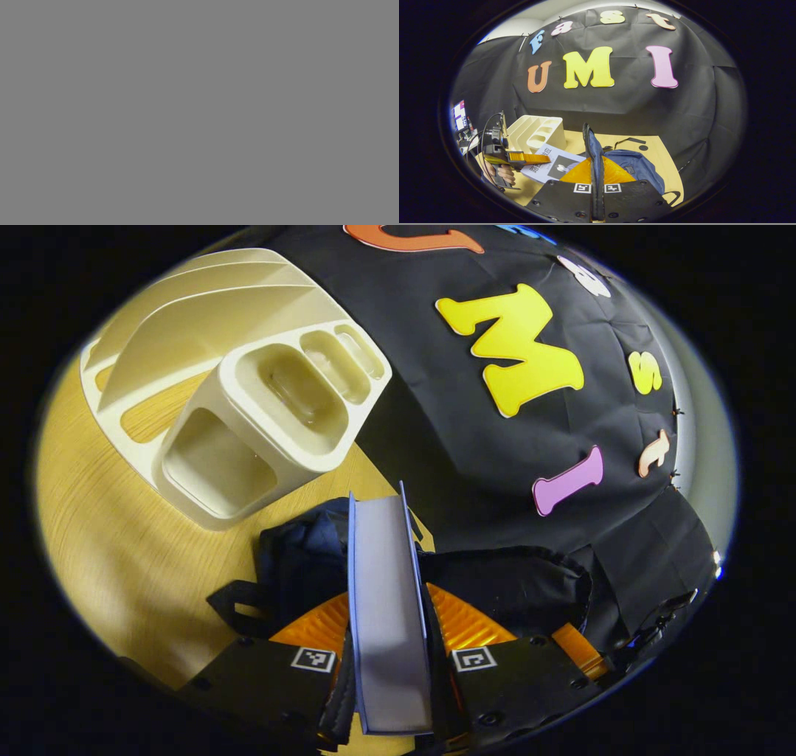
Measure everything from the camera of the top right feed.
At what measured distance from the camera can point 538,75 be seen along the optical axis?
2.359ft

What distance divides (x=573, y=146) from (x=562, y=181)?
525mm

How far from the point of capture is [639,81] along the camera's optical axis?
0.493 meters

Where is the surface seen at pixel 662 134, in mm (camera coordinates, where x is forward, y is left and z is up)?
(581, -453, -107)

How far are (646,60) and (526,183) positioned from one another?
0.933m

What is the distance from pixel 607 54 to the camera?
0.500 m

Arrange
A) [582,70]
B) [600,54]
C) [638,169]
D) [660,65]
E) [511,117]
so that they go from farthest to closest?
[511,117], [582,70], [600,54], [660,65], [638,169]

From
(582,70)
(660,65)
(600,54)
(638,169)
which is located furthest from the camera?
(582,70)

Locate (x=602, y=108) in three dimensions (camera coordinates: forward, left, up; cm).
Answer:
(63.0, -4.5, 8.9)

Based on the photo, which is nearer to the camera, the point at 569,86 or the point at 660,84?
the point at 660,84

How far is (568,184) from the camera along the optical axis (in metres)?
0.069

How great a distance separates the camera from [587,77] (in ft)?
1.967

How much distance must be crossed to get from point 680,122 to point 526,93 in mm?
1319

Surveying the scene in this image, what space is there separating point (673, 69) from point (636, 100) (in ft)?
1.071

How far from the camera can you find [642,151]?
50.1 cm

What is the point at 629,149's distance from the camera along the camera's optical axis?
533 mm

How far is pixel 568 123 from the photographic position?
2.517 ft

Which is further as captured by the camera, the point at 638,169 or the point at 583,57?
the point at 583,57

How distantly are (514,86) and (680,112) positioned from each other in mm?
1611

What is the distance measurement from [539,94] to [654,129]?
95.9cm

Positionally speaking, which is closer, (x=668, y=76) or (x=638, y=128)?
(x=668, y=76)

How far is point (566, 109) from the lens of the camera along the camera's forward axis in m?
0.722

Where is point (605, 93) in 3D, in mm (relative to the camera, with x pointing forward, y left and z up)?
(594, -60, 185)
